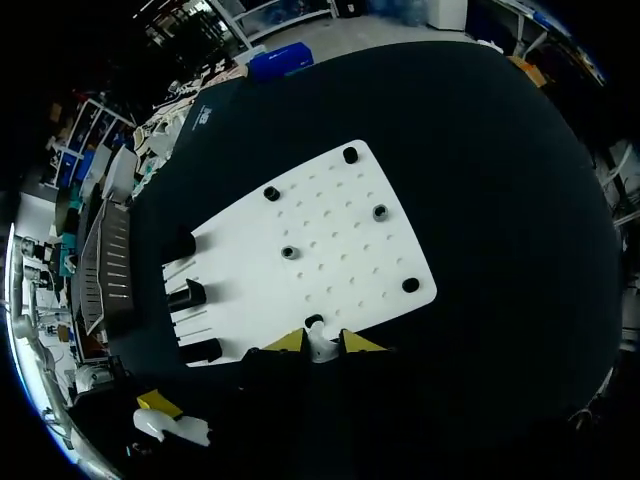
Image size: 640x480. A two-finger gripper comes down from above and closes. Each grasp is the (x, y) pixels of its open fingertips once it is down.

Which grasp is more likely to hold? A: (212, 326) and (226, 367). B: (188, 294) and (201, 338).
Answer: A

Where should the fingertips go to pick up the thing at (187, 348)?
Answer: [[200, 330], [213, 366]]

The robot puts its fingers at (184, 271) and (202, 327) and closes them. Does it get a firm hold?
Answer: Yes

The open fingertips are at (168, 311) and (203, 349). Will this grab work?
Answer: No

